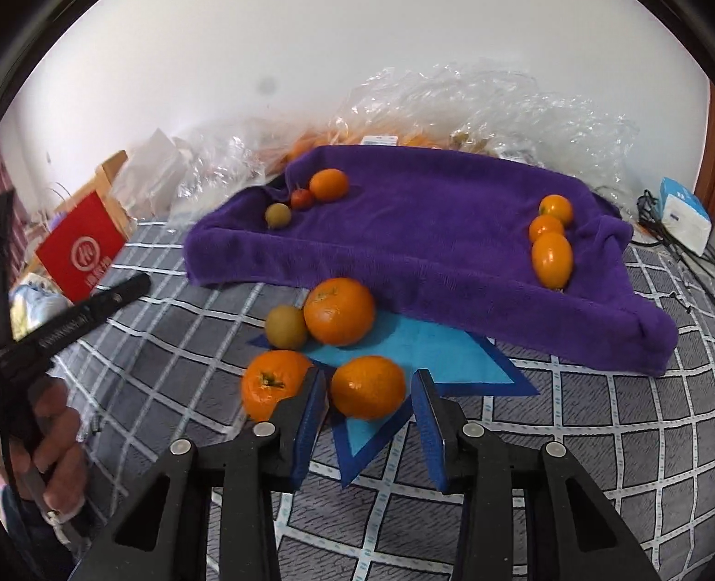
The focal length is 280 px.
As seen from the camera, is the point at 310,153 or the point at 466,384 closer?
the point at 466,384

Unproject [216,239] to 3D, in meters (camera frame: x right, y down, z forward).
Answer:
(-0.112, -0.042, 0.204)

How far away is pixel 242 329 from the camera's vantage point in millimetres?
183

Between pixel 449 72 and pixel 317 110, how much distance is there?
0.784ft

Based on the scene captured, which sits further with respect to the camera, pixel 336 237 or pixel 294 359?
pixel 336 237

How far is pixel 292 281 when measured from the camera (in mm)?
201

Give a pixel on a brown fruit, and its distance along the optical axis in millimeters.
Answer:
(285, 326), 157 millimeters

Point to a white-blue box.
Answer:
(683, 217)

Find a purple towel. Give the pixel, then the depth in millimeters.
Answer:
[430,239], 217 millimeters

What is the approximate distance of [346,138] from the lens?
0.367m

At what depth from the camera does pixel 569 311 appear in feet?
0.388

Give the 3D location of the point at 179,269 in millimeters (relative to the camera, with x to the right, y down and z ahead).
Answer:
(-186, -24, 252)

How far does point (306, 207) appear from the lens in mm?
272

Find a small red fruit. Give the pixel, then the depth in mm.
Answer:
(301,198), 268 mm

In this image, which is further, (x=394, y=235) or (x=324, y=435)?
(x=394, y=235)

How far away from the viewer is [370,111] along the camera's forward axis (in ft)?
1.159

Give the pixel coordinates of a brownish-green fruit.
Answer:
(278,216)

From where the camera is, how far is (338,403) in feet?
0.406

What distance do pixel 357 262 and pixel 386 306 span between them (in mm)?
33

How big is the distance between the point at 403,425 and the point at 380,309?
7.5 centimetres

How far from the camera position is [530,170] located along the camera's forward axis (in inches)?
9.52

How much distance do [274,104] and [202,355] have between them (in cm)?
48.3
